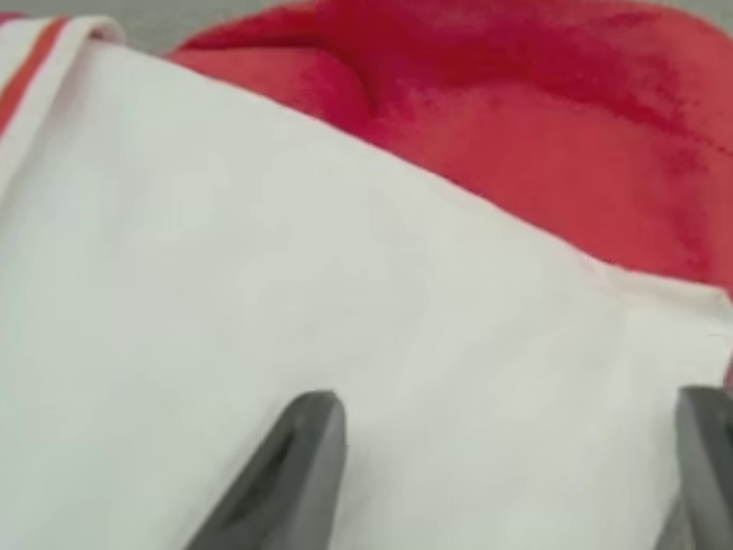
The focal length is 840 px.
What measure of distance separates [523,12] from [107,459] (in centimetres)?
9.7

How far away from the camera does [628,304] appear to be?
0.121 meters

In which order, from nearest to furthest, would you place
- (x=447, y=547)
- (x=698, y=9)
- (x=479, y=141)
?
(x=447, y=547) → (x=479, y=141) → (x=698, y=9)

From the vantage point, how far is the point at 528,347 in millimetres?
116

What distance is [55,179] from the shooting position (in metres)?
0.134

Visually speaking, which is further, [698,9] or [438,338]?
[698,9]

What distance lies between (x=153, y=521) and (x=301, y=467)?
0.074 ft

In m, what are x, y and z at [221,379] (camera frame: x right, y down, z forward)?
(-0.019, 0.014, 0.114)

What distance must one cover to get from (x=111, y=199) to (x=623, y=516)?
0.087 m

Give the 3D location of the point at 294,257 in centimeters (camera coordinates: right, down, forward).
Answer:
(-1.0, -0.2, 12.6)

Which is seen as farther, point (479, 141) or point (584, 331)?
point (479, 141)

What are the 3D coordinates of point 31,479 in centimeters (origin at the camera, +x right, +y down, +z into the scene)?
(-4.1, 2.5, 10.7)

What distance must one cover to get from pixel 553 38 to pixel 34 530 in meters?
0.108

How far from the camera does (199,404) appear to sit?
11.2 centimetres

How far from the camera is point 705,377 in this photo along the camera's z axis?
11.3cm

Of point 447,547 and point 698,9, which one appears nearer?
point 447,547

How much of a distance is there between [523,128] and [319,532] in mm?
85

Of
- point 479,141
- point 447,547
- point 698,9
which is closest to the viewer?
point 447,547

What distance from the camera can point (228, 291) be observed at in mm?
123

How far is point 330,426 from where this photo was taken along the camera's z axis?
0.099 m

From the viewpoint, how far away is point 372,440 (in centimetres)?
10.8

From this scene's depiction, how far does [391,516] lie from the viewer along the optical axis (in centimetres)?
10.1
